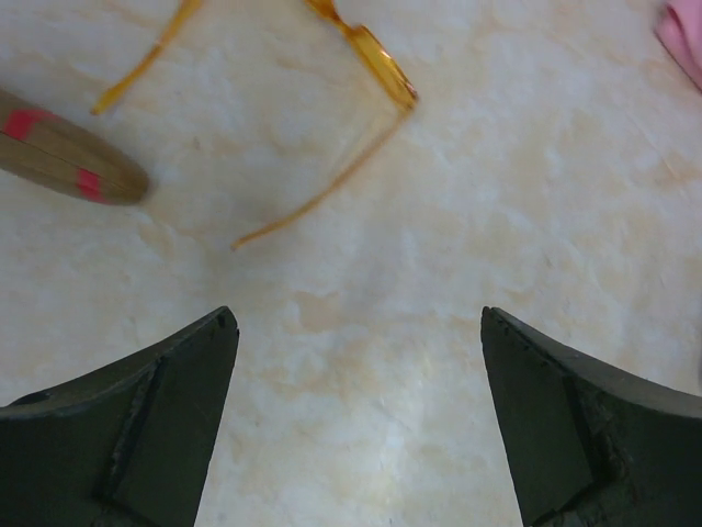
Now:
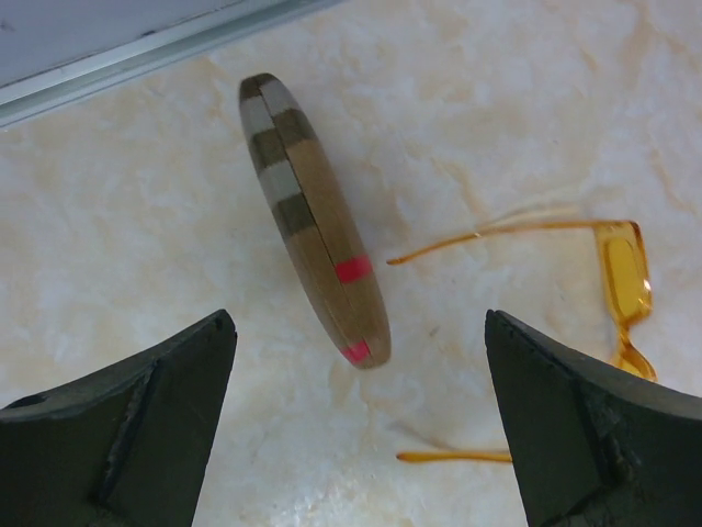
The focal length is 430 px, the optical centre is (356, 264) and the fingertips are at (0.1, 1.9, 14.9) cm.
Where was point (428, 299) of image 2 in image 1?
[168, 124]
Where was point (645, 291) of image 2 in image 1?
out of view
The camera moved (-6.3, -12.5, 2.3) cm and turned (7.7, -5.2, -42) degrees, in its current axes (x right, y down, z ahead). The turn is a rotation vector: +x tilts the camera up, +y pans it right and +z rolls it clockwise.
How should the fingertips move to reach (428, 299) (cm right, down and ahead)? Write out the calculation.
Same point in image 1: (168, 124)
Lens distortion: small
Without the rotation = (168, 124) rotated by (-7.7, 5.2, 42) degrees = (328, 114)
Shift in y = 114 - 299 = -185 px
Pixels from centre = 114 - 264 = -150 px
Depth = (focal length * move down - pixels from centre * move ahead) / shift = (430 * (-12.5) - (-150) * 2.3) / (-185) = (-5375 - (-345)) / (-185) = -5030 / (-185) = 27.2 cm
Right of the camera = (x - centre x) * depth / focal length = (428 - 356) * 27.2 / 430 = 4.6 cm
Down from the camera = (y - centre y) * depth / focal length = (299 - 264) * 27.2 / 430 = 2.2 cm
From the fingertips = (right, down, depth) - fingertips = (4.6, 2.2, 27.2) - (0.1, 1.9, 14.9) = (4.5, 0.3, 12.3) cm
Between the fingers? no
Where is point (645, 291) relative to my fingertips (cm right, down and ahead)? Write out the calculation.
Same point in image 1: out of view, so can't triangulate
Depth ~ 25.0 cm
Right of the camera ~ 17.0 cm
Down from the camera ~ 1.6 cm
From the fingertips = (right, down, depth) - fingertips = (17.0, 1.6, 25.0) - (0.1, 1.9, 14.9) = (16.9, -0.3, 10.1) cm
Between the fingers? no
